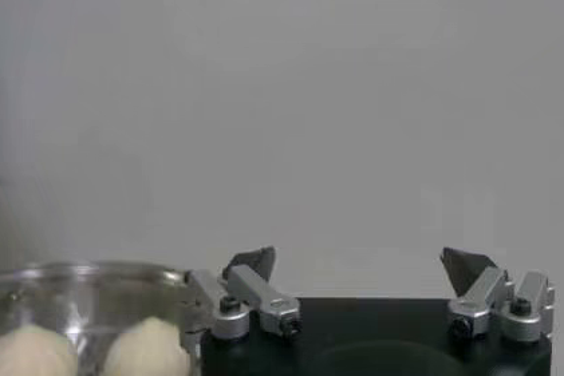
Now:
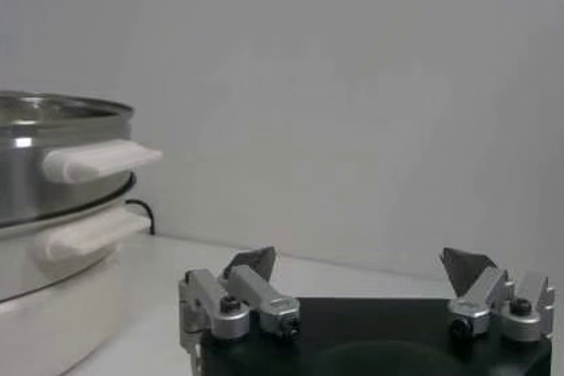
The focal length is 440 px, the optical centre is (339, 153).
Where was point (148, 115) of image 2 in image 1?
[290, 281]
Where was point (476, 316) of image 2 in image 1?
on the gripper
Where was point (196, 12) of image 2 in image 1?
[354, 180]
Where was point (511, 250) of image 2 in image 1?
out of view
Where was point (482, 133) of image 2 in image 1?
out of view
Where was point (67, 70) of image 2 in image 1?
[221, 217]
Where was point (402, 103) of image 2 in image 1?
out of view
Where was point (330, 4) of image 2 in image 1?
[517, 193]
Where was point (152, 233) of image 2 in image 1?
out of view
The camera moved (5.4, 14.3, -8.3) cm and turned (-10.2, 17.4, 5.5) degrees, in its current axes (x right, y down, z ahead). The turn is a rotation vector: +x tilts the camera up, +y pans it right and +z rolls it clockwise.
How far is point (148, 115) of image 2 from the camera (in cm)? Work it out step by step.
Same point in image 1: (290, 281)
Lens distortion: small
With the camera's turn undone = (290, 281) rotated by (10.2, -17.4, -5.5) degrees = (160, 217)
Disparity in y = 217 - 115 = 102 px
Pixels from centre = 217 - 153 = 64 px
Depth = (focal length * move down - pixels from centre * move ahead) / disparity = (440 * 14.3 - 64 * (-8.3)) / 102 = (6292 - (-531.2)) / 102 = 6823.2 / 102 = 66.9 cm
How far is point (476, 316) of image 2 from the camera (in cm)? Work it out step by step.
Same point in image 1: it moves with the camera, so can't triangulate
Estimated depth: about 14.8 cm
